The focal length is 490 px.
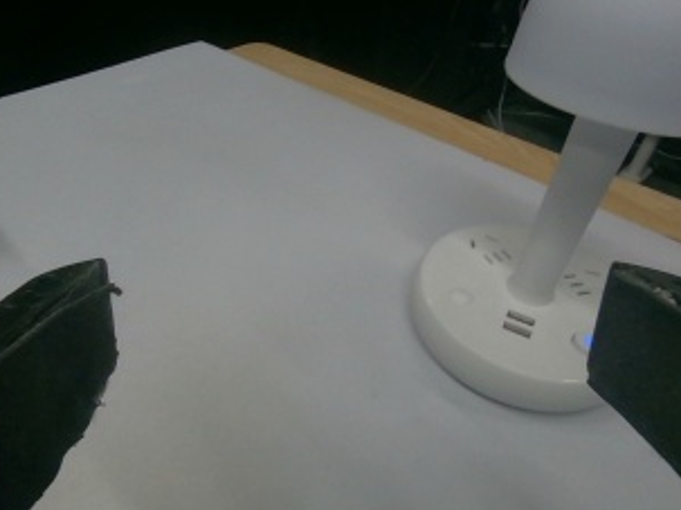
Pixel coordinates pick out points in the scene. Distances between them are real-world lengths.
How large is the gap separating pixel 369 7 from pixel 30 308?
1.468 metres

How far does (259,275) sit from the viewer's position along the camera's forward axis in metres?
0.300

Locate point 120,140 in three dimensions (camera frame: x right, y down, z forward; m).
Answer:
(-0.190, -0.099, 0.406)

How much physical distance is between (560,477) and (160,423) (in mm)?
181

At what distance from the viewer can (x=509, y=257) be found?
0.937 ft

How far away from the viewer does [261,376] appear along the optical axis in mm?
246

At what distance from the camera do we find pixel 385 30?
1.432 m

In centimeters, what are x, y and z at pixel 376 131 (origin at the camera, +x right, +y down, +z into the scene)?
(3.2, -11.3, 44.9)

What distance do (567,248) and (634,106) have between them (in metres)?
0.089

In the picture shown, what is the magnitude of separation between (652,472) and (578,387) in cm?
5.0

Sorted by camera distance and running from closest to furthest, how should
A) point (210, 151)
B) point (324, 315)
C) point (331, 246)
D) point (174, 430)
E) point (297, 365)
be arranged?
point (174, 430), point (297, 365), point (324, 315), point (331, 246), point (210, 151)

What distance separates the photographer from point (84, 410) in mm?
73

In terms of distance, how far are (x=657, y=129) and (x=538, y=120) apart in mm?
1789

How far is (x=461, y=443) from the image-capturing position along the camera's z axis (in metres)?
0.230

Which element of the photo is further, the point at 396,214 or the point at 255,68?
the point at 255,68

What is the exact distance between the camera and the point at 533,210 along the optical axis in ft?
1.231

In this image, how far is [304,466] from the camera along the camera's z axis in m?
0.214

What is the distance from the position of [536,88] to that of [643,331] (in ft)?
0.408

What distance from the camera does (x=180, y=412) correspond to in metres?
0.227

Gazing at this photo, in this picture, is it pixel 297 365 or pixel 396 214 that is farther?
pixel 396 214

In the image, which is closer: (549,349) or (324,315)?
(549,349)

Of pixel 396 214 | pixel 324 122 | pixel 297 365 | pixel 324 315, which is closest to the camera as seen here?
pixel 297 365

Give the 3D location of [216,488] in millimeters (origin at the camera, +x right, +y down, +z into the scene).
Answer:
(-52, 99, 203)
